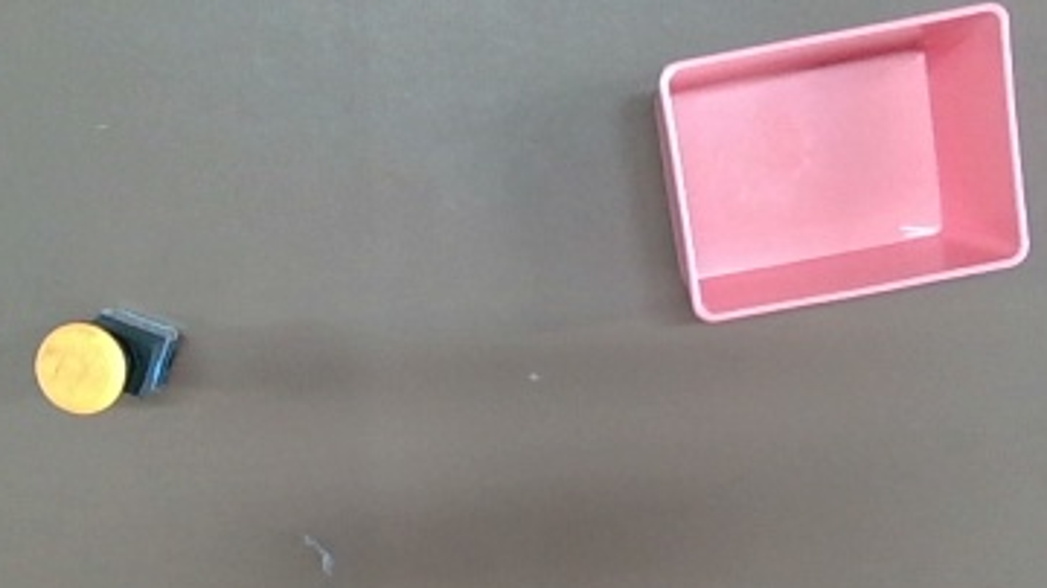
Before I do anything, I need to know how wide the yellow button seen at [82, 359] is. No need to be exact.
4 centimeters.

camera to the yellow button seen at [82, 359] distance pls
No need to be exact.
47 centimeters.

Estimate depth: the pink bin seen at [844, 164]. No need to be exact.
54 centimeters.

